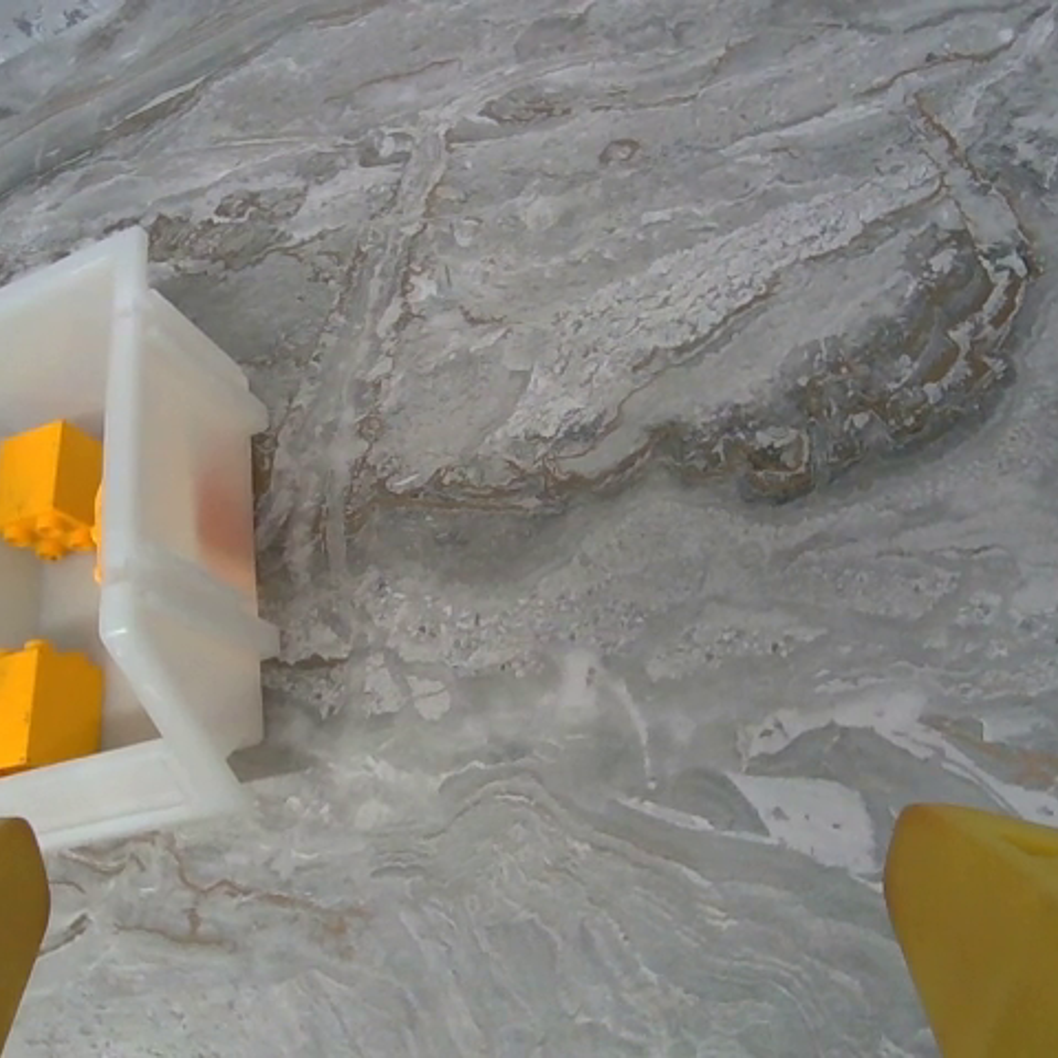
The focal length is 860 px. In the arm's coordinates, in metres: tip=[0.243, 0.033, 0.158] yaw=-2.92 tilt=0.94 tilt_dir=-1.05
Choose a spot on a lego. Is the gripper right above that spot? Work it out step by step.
Lego: pixel (29, 715)
Spot straight below the gripper: (689, 897)
Error right in the picture ≈ -0.197 m
Error up in the picture ≈ 0.060 m
Picture right, in the arm's axes = (cos(yaw), sin(yaw)) = (cos(-2.92), sin(-2.92)) = (-0.976, -0.220)
Picture up, in the arm's axes = (-sin(yaw), cos(yaw)) = (0.220, -0.976)
Move = error right × picture right + error up × picture up = -0.197 × (-0.976, -0.220) + 0.060 × (0.220, -0.976) = (0.205, -0.015) m
New position = tip + move = (0.243, 0.033) + (0.205, -0.015) = (0.448, 0.018) m
Length of the move = √(0.205² + (-0.015)²) = 0.206 m
Lined up (within 0.02 m)? 0.206 ≥ 0.02, so no
